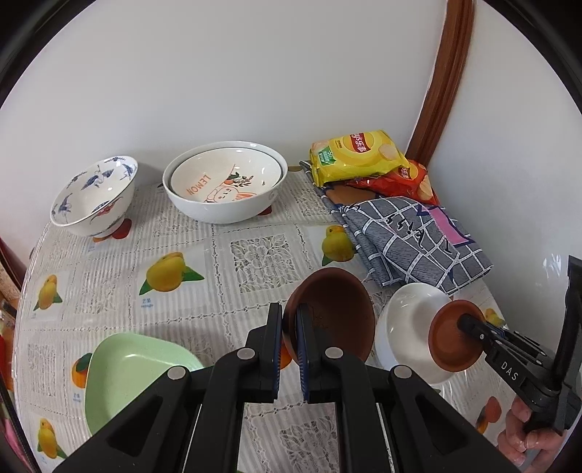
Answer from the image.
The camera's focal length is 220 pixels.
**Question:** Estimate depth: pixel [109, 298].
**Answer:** 22.8 cm from the camera.

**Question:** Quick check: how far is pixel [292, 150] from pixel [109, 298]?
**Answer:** approx 44.5 cm

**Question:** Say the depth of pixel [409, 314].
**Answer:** 24.1 cm from the camera.

